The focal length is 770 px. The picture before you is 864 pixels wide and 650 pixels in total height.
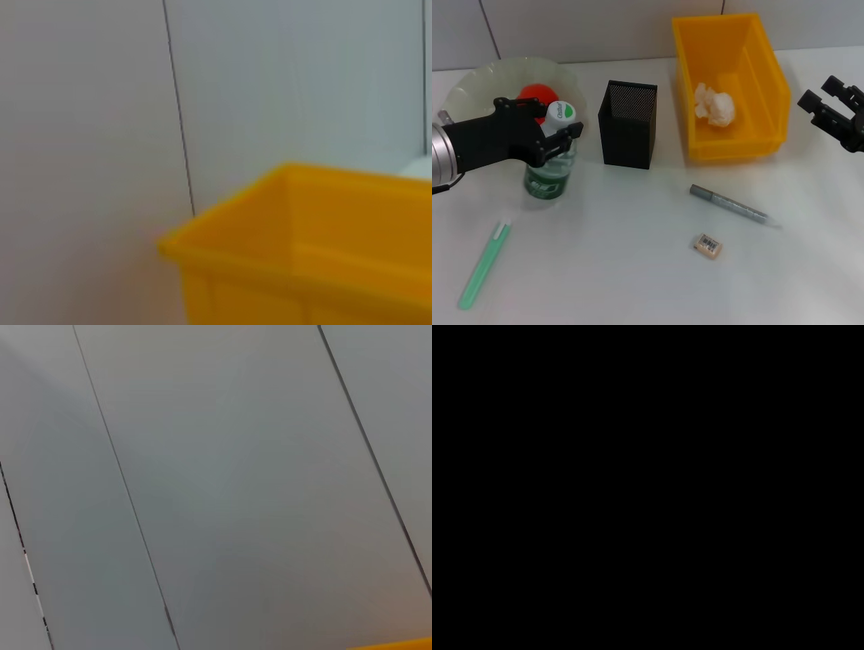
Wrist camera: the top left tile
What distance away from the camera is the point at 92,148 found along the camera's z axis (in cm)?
46.8

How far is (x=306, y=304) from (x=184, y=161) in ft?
0.580

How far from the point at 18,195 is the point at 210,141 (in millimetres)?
170

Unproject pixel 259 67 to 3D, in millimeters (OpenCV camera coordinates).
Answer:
(34, -74, 597)

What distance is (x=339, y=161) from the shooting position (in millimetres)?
716

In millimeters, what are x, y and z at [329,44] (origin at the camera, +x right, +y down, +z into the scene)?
(99, -103, 676)

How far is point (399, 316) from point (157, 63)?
23.6 cm

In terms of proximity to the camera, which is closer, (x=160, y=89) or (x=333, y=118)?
(x=160, y=89)

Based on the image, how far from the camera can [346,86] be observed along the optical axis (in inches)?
28.05

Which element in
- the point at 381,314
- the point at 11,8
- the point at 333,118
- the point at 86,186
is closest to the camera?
the point at 381,314

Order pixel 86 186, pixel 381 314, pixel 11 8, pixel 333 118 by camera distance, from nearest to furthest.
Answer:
pixel 381 314, pixel 11 8, pixel 86 186, pixel 333 118

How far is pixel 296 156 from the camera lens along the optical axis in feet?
2.150

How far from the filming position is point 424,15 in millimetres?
823

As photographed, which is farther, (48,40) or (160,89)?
(160,89)

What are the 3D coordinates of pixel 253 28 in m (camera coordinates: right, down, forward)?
(0.028, -0.101, 0.584)

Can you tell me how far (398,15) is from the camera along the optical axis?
780 millimetres

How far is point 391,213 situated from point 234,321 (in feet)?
0.432

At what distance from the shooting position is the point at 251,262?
40.9 centimetres

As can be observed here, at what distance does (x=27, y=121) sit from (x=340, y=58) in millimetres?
351

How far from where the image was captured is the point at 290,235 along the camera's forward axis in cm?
54.1

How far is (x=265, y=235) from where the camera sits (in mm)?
517

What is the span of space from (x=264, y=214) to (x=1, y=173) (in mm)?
177

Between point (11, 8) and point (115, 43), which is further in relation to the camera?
point (115, 43)
